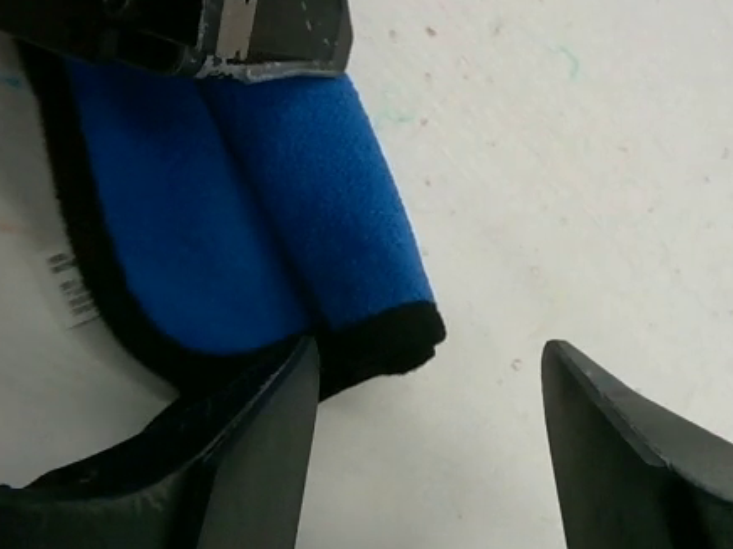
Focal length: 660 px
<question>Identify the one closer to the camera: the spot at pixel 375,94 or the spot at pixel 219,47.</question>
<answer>the spot at pixel 219,47</answer>
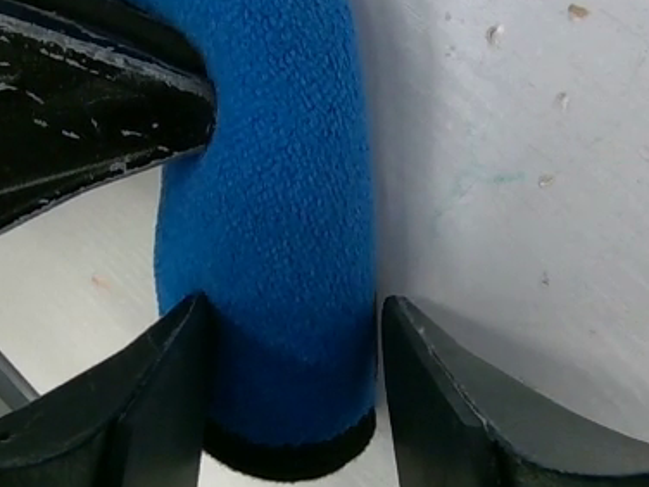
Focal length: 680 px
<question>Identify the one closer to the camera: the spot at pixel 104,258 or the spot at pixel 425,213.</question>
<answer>the spot at pixel 425,213</answer>
